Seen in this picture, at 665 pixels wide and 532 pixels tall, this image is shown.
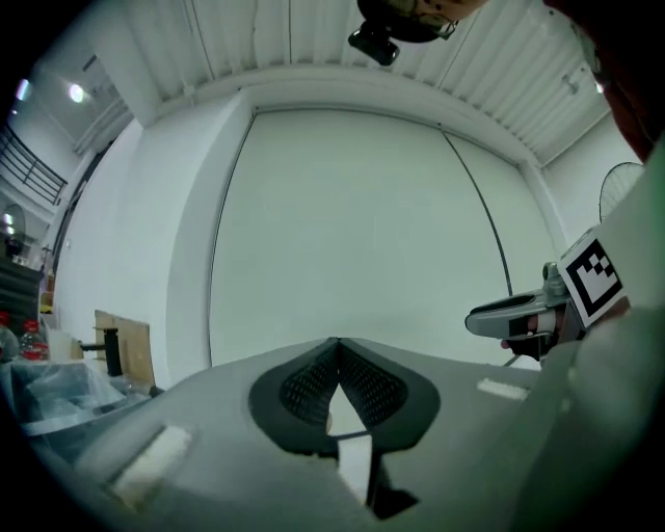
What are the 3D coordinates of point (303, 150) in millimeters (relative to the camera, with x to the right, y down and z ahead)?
(-176, -677, 807)

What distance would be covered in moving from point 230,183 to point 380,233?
835 mm

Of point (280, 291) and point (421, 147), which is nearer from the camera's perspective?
point (280, 291)

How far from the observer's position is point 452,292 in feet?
2.159

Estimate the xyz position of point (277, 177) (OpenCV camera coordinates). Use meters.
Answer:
(-0.291, -0.454, 0.737)

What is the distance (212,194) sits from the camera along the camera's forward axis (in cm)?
60.6

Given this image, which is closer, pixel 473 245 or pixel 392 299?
pixel 392 299

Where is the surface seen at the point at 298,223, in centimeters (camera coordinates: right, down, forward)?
(-15.4, -17.7, 67.6)

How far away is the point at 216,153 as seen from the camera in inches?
23.06

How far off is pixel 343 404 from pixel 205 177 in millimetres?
1137

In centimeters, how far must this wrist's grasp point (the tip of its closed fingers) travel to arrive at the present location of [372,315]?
53.5

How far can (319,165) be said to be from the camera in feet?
2.556

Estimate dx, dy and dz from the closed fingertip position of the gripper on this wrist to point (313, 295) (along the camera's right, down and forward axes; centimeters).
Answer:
(-8.7, 7.2, 49.1)

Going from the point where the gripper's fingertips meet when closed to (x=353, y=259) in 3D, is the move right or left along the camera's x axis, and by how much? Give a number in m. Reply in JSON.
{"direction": "right", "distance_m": 0.078}

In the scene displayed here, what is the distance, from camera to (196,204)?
50.7cm

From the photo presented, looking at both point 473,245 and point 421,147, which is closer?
point 473,245

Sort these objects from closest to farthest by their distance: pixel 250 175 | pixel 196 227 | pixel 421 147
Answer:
pixel 196 227, pixel 250 175, pixel 421 147

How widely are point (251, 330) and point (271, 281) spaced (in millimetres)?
213

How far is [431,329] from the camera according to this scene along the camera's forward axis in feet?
1.978

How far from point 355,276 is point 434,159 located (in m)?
1.099

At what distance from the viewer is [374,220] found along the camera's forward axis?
715 mm

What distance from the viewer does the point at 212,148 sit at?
21.54 inches

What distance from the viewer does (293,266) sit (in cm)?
62.5

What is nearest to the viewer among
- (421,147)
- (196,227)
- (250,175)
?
(196,227)

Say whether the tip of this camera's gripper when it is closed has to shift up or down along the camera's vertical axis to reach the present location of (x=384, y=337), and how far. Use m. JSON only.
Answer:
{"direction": "down", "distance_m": 0.244}

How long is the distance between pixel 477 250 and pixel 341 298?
86.9 cm

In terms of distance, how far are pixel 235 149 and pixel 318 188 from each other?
63.4 centimetres
